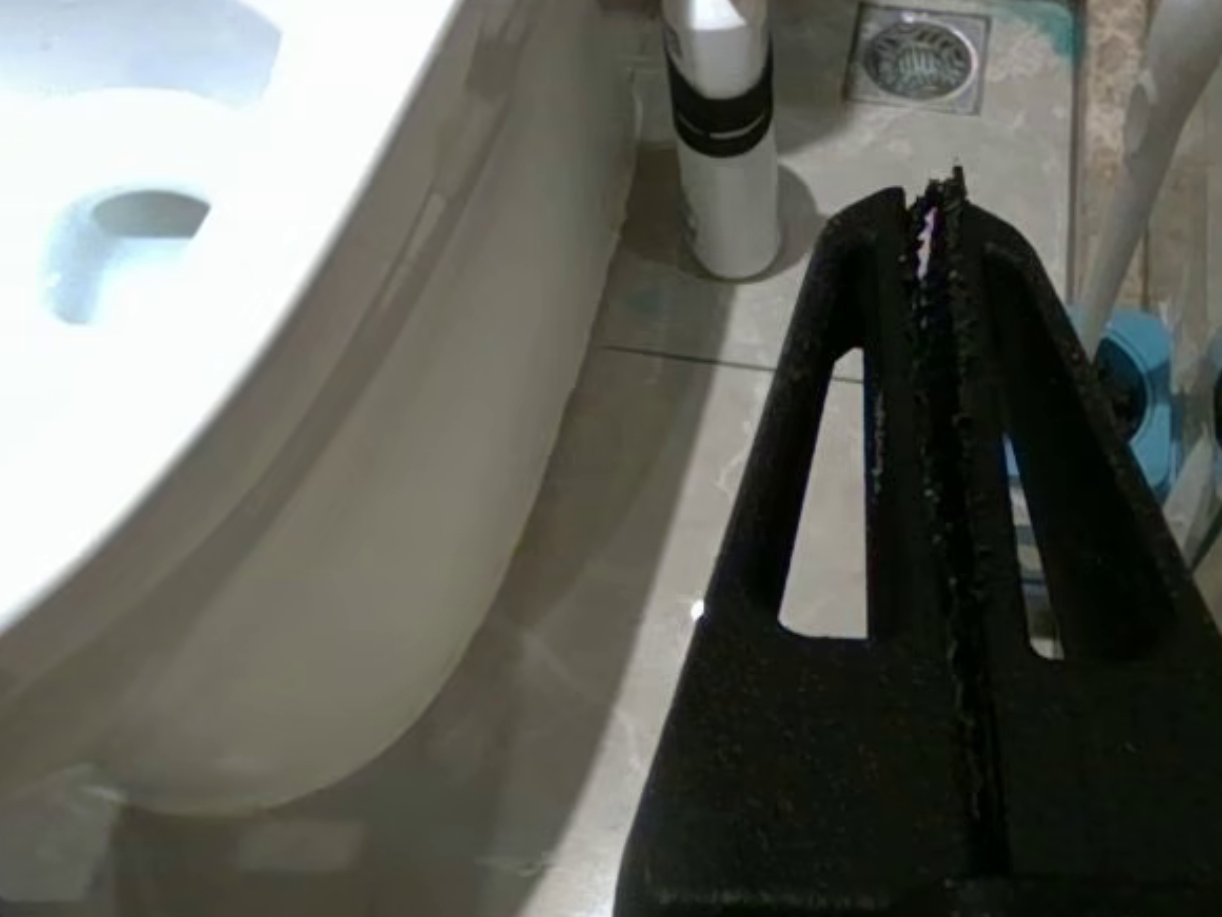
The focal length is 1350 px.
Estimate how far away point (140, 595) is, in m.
0.382
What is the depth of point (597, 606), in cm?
76.2
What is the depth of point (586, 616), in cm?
75.9
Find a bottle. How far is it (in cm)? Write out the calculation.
Position in the image: (721, 100)
Edges: (669, 94), (772, 91)
Span in the image = √((772 - 669)² + (94 - 91)²) = 103 px
True span ≈ 5.7 cm
Depth = focal length · true span / span in the image = 1350 · 5.7 / 103 = 74.7 cm
